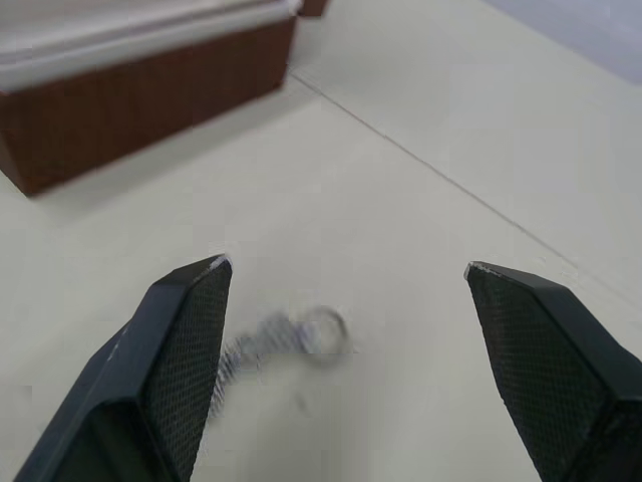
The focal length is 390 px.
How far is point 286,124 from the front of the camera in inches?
9.96

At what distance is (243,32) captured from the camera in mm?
211

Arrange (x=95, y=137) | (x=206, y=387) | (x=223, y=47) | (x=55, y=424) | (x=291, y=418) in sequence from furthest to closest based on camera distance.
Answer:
(x=223, y=47) > (x=95, y=137) > (x=291, y=418) > (x=206, y=387) > (x=55, y=424)

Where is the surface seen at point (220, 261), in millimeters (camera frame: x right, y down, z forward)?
(-24, 5, 96)

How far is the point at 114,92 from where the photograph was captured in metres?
0.17

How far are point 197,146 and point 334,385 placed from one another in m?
0.15

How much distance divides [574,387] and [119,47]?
7.52 inches

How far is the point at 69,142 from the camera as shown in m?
0.17

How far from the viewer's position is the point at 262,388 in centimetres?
14.5

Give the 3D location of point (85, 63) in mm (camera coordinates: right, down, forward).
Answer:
(-92, -69, 153)

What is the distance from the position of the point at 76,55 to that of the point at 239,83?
100mm

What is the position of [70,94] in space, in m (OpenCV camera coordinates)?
(-0.099, -0.058, 0.155)

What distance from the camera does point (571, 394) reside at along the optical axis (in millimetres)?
63

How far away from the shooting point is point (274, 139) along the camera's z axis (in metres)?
0.24

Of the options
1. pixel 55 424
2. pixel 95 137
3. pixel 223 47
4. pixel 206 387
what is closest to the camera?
pixel 55 424

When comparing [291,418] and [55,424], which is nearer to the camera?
[55,424]

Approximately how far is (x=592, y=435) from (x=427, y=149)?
9.47 inches

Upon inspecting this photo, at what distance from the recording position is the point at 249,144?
0.23 m

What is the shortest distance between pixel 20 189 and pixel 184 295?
148mm

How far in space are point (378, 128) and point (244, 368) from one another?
0.20 meters

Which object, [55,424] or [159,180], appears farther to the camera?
[159,180]

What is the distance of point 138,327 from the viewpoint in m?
0.06

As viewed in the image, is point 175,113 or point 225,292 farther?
point 175,113
